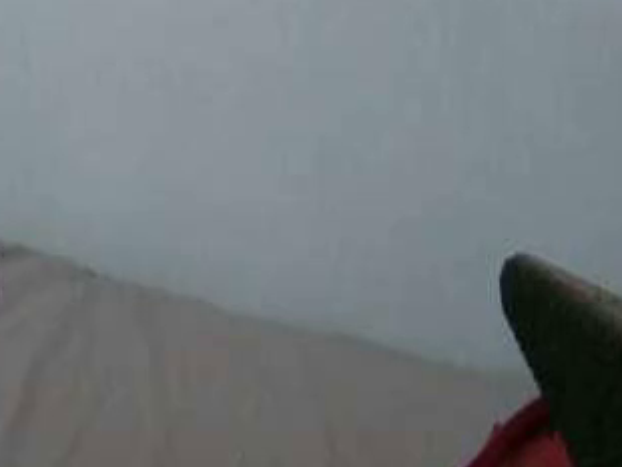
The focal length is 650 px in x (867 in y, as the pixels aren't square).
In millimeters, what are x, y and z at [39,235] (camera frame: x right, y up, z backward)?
(-365, -1, -829)

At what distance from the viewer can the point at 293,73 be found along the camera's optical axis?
766 mm

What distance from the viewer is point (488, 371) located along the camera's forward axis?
80.0 centimetres

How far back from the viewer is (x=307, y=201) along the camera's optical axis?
2.618 feet

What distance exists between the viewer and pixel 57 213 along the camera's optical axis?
0.821m

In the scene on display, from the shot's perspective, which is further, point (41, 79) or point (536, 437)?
point (41, 79)

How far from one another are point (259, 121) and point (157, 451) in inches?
13.91

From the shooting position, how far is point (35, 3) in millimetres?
764

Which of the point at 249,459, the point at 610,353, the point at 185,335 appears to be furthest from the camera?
the point at 185,335

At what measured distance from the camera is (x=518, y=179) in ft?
2.555

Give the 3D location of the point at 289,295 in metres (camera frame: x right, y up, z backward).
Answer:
(-0.030, -0.058, -0.825)

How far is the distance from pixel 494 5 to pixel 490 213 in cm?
17.1

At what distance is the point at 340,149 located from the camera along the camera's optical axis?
0.782 metres

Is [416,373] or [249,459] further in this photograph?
[416,373]

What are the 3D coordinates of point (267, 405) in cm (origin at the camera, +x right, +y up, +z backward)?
(-4.2, -12.1, -61.2)

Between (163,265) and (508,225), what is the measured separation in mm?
412

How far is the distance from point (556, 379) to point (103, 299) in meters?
0.665

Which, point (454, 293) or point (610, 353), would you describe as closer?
point (610, 353)

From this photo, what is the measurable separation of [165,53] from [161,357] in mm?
287

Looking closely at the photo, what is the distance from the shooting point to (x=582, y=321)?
114mm

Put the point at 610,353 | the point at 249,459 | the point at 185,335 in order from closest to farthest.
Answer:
1. the point at 610,353
2. the point at 249,459
3. the point at 185,335

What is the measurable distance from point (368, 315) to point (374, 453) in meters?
0.254

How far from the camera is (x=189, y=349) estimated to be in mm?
668
